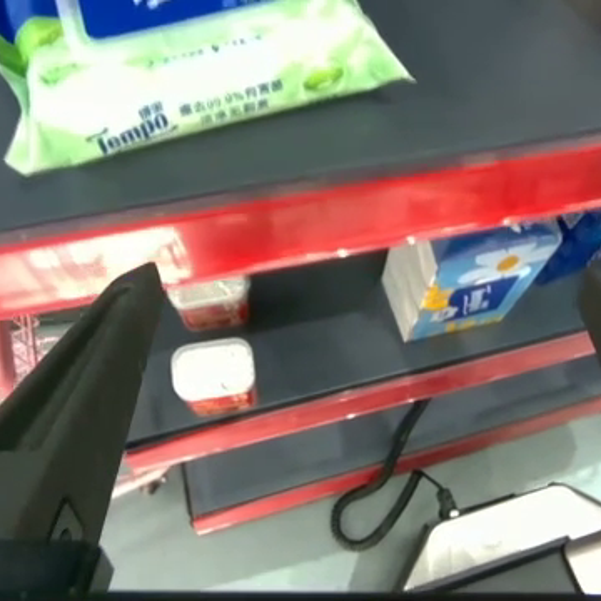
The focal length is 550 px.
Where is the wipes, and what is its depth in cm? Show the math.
Position in the image: (201, 75)
Edge pixels: (11, 87), (381, 37)
Apparent size = √((381 - 11)² + (87 - 37)²) = 373 px
Actual size ≈ 18.2 cm
Depth = focal length × actual size / apparent size = 550 × 18.2 / 373 = 26.8 cm
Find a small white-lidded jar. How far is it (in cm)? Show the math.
Position in the image: (211, 371)
Edge pixels: (172, 384), (254, 370)
Apparent size = √((254 - 172)² + (384 - 370)²) = 83 px
Actual size ≈ 8.7 cm
Depth = focal length × actual size / apparent size = 550 × 8.7 / 83 = 57.7 cm
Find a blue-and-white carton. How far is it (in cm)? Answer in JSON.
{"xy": [469, 286], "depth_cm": 58.8}
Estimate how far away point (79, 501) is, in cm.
8.6
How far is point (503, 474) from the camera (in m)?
1.171
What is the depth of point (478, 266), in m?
0.551
